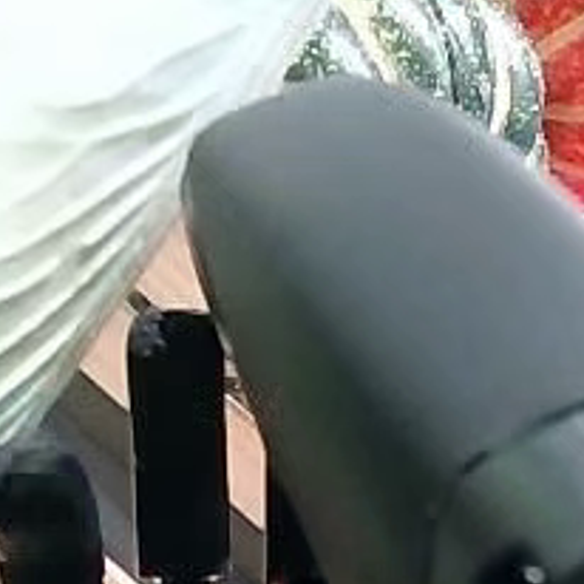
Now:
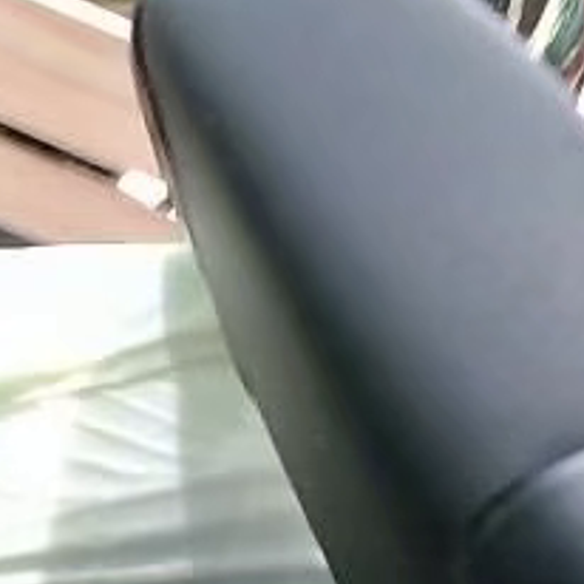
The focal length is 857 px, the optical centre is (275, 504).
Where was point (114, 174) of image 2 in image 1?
hidden
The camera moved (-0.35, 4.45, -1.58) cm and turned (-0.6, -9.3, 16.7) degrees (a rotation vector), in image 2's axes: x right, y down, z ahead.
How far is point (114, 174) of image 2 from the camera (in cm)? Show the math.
In image 1: hidden, so can't triangulate
Depth by eye ≈ 41.5 cm
